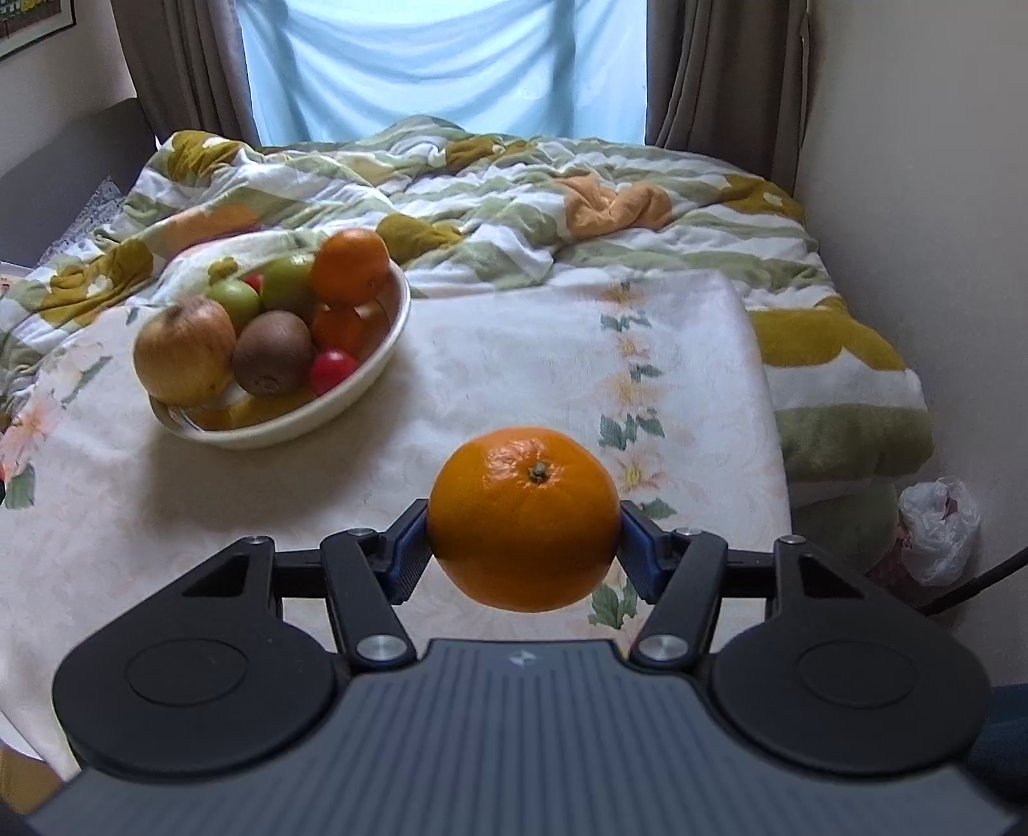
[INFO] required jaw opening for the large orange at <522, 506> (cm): 5
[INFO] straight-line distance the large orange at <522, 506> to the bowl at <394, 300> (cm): 23
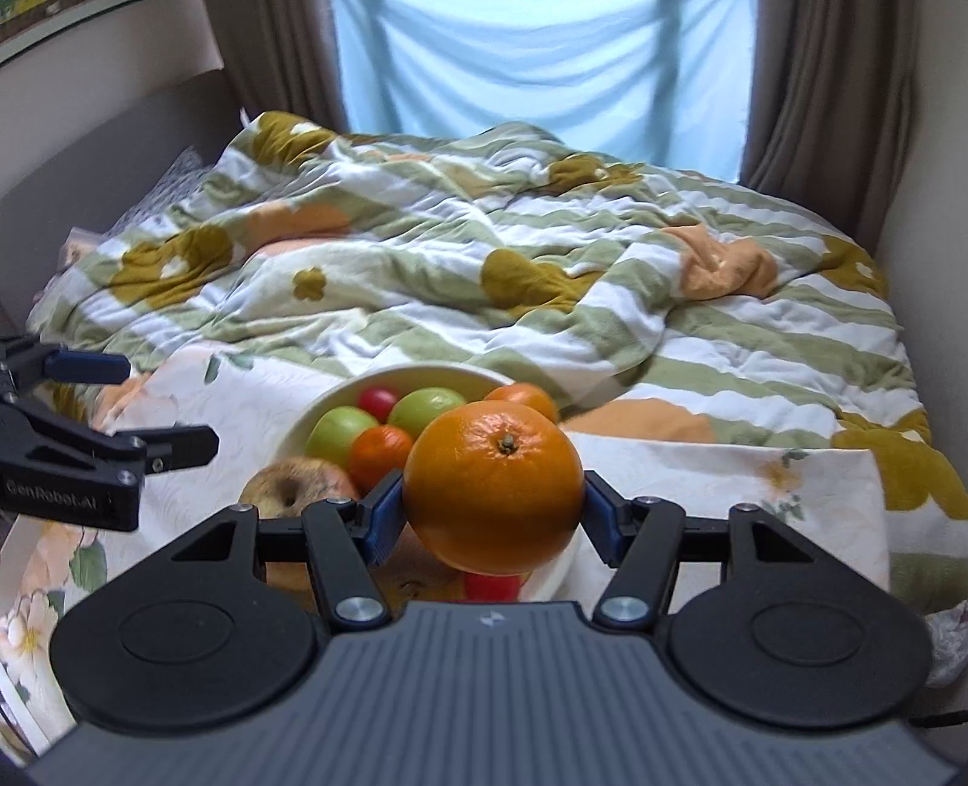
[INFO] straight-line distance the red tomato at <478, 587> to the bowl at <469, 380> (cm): 14
